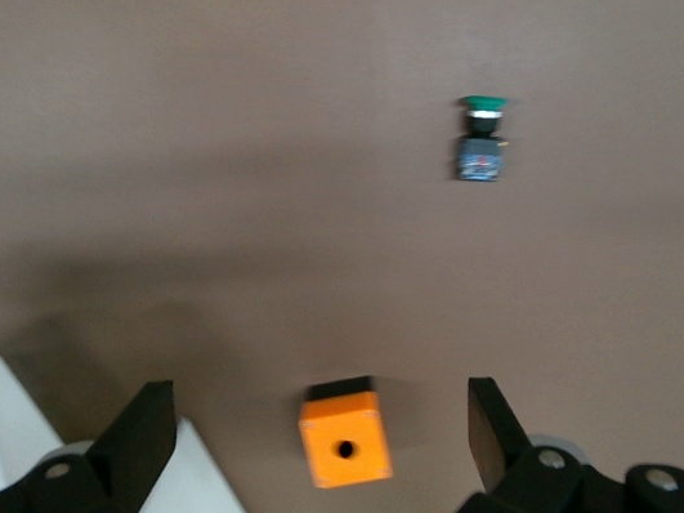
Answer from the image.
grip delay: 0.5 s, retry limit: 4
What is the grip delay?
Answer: The grip delay is 0.5 s.
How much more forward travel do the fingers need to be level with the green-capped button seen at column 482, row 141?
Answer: 310 millimetres
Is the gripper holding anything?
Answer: No, it's empty.
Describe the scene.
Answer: Two black gripper fingers reach in from the bottom of the view over a plain brownish surface. An orange block with a dark round spot and a black side lies between them, and a small green-topped object with a dark body is farther away. Something white shows at the lower left, and soft shadows fall across the surface.
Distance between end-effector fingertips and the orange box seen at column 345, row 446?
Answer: 379 millimetres
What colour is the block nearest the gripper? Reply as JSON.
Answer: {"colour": "orange"}
